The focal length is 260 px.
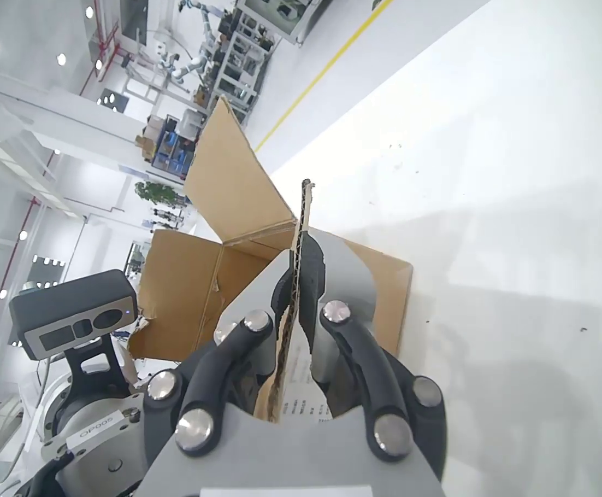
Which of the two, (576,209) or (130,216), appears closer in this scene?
(576,209)

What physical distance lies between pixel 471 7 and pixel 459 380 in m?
1.583

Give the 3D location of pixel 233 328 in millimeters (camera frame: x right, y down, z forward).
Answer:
(-22, 26, 85)

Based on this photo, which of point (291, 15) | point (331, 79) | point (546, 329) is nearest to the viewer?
point (546, 329)

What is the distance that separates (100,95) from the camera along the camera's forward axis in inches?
229.25

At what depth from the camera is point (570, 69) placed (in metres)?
0.211

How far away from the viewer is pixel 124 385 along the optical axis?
21.7 cm

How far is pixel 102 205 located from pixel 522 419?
795.7 cm

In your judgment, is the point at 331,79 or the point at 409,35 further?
the point at 331,79

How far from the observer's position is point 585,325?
166mm

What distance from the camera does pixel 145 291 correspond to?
1.384 feet

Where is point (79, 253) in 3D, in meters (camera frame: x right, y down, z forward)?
(-5.278, 0.128, 6.083)

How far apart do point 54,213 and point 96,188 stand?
3.559 ft

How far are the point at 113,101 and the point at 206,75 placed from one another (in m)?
3.153

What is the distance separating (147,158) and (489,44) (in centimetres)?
577.9

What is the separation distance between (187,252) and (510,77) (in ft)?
1.626

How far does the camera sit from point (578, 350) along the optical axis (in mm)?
165

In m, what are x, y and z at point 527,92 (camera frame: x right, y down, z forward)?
(0.221, -0.152, 0.241)

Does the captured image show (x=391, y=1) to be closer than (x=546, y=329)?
No

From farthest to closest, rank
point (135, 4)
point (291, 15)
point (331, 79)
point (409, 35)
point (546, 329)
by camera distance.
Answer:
point (135, 4) → point (291, 15) → point (331, 79) → point (409, 35) → point (546, 329)

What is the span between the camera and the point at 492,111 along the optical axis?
0.270 m

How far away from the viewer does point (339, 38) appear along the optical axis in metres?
2.198

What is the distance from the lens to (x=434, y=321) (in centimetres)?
26.5
